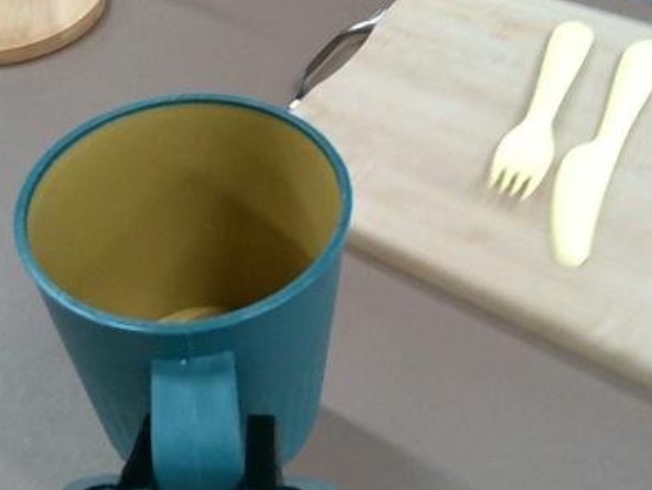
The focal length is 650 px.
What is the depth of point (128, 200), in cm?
19.3
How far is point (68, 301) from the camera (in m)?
0.14
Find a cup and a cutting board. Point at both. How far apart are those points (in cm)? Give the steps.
Cup: at (183, 220), depth ≈ 21.0 cm
Cutting board: at (418, 110), depth ≈ 35.2 cm
Offset in the image plane ≈ 13.1 cm
Depth offset = 35.2 - 21.0 = 14.2 cm
Straight-line distance = √(offset in the image plane² + depth offset²) = √(13.1² + 14.2²) = 19.3 cm
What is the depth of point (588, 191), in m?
0.30
